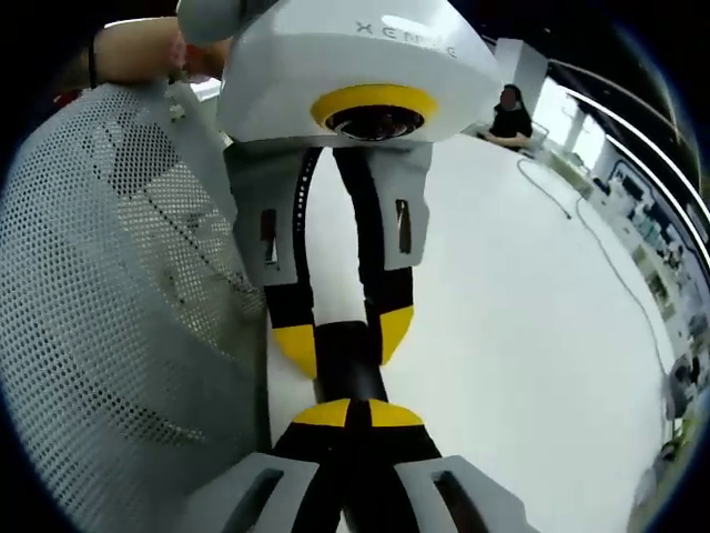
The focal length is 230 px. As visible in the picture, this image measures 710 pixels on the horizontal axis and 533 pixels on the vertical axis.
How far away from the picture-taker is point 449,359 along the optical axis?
15.8cm

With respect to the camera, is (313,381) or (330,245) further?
(330,245)

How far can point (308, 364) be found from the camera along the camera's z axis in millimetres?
129

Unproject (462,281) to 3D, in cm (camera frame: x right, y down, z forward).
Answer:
(10.0, -0.6, 20.5)

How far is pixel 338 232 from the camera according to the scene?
8.93 inches

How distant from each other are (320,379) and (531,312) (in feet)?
0.698

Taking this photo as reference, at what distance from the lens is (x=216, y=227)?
16.2 cm

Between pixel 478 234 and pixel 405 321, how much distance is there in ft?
0.640

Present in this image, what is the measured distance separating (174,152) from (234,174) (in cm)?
10.9

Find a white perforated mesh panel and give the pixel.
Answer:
(111, 333)

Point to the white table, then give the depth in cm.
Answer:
[510,333], 17.4 cm

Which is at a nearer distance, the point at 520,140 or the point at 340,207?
the point at 340,207

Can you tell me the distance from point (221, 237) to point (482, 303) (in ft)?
0.761

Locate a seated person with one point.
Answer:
(510, 111)

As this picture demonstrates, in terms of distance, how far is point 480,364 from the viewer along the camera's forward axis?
155mm

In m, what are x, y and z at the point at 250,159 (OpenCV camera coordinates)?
(-0.041, -0.051, 0.075)

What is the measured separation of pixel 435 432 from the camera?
4.91 inches

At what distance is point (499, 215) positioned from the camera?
0.295m

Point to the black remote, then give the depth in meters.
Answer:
(346,361), 0.135 meters

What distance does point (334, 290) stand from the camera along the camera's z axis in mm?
185

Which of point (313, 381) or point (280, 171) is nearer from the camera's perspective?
point (280, 171)
